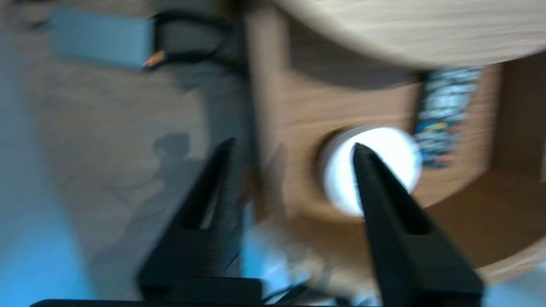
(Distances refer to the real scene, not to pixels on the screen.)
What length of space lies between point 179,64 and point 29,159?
1.405 feet

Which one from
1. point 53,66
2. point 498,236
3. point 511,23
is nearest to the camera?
point 511,23

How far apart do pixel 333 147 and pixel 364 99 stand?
77 mm

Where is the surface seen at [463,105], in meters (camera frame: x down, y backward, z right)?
(-0.054, -0.287, 0.199)

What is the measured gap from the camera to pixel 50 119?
676 millimetres

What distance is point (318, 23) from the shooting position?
0.574ft

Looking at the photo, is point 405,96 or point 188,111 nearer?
point 405,96

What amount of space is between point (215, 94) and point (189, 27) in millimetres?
174

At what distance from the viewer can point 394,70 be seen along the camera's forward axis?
0.955 ft

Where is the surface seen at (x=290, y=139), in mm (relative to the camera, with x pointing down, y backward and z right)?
(-18, -289, 17)

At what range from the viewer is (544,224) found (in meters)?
0.251

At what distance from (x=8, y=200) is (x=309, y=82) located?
2.296 feet

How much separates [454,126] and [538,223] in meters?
0.115

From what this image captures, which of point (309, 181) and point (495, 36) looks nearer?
point (495, 36)

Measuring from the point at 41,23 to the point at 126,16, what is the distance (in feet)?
0.621

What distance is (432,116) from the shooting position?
0.288 m

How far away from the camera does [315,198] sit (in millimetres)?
307

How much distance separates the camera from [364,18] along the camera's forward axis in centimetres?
18.0

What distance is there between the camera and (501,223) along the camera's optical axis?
272 millimetres

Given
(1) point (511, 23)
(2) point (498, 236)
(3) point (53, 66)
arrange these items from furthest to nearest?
(3) point (53, 66) > (2) point (498, 236) > (1) point (511, 23)

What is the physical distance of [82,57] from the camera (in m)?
0.605

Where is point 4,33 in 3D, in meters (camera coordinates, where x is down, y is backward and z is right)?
(-0.282, -0.624, -0.616)
